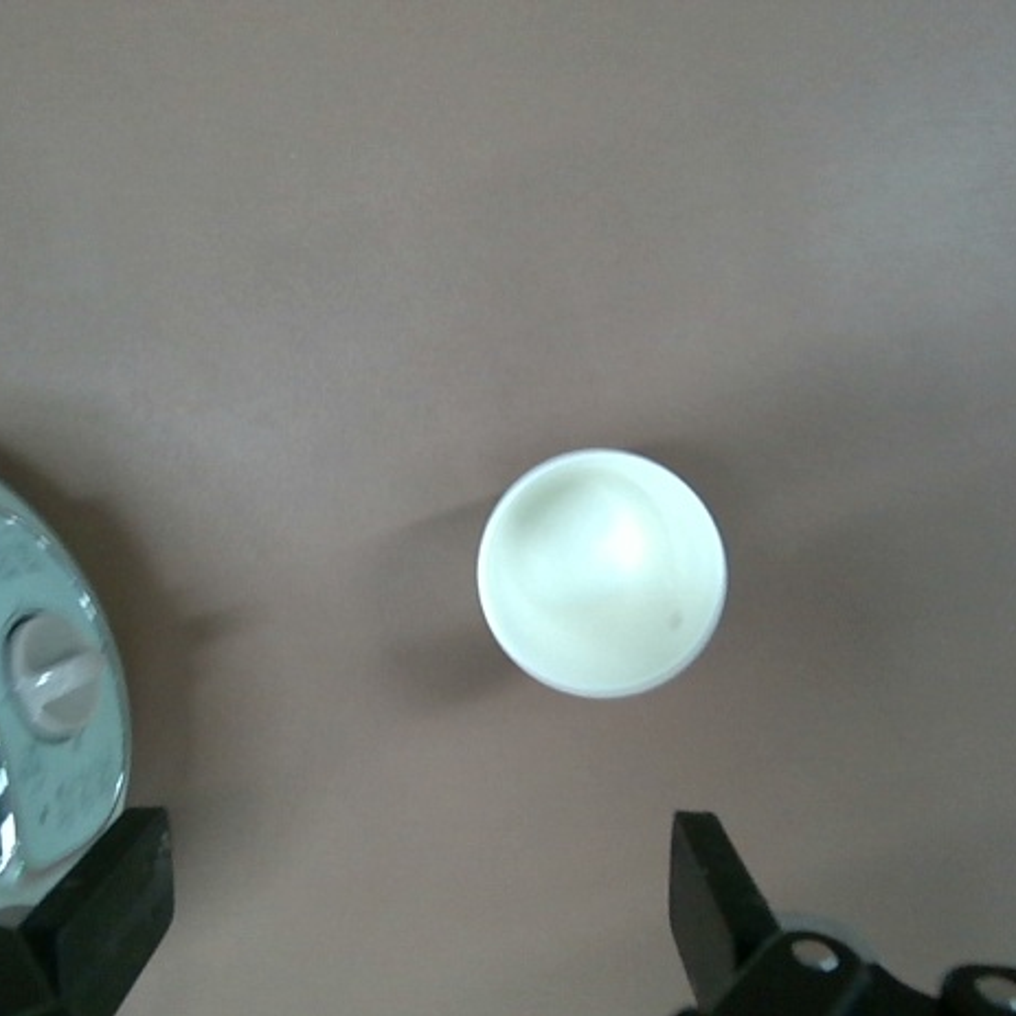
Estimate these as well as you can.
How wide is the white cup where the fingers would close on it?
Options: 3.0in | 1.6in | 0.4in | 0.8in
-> 3.0in
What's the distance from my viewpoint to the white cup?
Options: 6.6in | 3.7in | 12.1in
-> 12.1in
